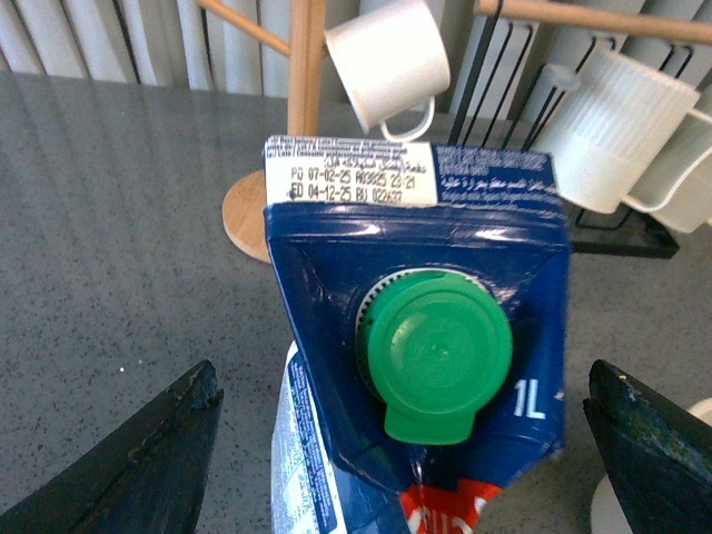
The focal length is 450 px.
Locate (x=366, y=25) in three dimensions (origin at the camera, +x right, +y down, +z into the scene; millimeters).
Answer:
(6, -157, 278)

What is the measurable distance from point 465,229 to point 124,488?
0.073 m

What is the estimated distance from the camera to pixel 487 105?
538 millimetres

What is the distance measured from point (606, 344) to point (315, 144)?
32.0cm

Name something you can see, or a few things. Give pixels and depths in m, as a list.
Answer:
- green cap [435,350]: 0.081 m

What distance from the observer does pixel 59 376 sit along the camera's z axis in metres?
0.256

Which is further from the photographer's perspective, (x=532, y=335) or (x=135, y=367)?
(x=135, y=367)

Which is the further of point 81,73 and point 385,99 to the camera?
point 81,73

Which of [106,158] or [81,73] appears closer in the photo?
[106,158]

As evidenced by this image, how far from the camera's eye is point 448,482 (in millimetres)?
84

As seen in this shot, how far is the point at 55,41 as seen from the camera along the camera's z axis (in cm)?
48.0

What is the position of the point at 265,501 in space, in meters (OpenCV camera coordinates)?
(-0.046, 0.115, 0.224)

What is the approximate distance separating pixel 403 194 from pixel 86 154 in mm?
429

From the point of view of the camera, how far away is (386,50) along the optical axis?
0.901ft

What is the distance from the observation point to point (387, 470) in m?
0.078

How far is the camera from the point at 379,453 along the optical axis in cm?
7.9

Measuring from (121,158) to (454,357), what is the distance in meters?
0.429

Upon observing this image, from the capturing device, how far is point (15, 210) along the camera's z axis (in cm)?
34.7
